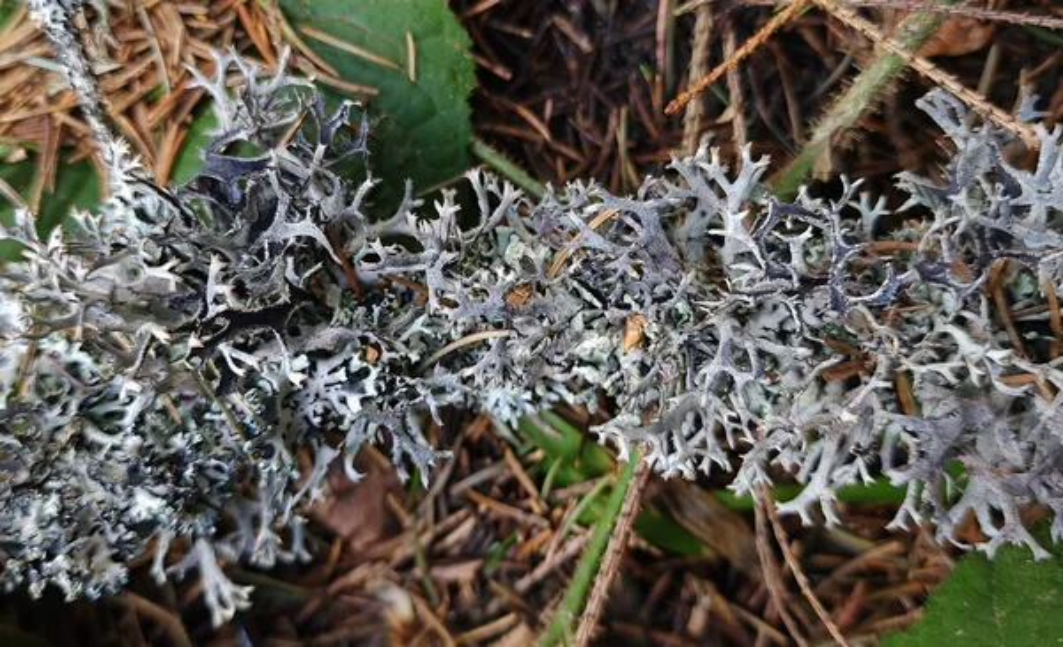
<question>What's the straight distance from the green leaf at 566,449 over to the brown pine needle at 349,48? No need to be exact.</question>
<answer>8 centimeters or so.</answer>
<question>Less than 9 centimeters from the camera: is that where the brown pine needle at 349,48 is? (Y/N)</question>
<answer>N</answer>
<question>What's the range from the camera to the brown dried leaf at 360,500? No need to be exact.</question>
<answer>Close to 23 centimeters.</answer>
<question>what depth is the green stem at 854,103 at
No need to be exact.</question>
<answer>Approximately 21 centimeters.</answer>
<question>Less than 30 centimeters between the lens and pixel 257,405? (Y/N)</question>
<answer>Y</answer>
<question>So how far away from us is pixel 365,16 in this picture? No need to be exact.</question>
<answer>The camera is 22 centimeters from pixel 365,16.</answer>
